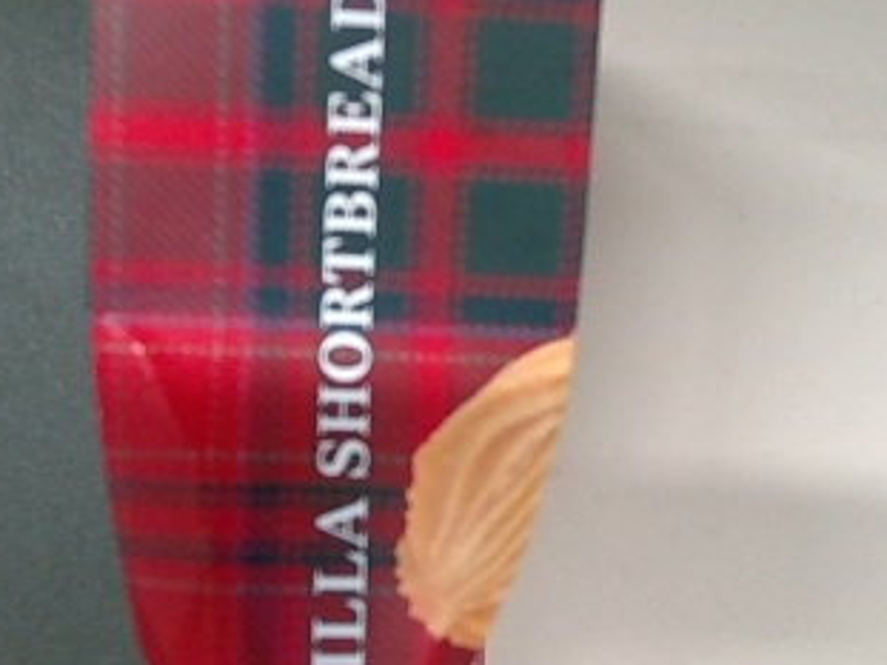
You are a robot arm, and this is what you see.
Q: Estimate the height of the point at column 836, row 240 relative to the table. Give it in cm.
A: 0.0 centimetres
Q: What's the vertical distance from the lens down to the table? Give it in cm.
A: 22.2 centimetres
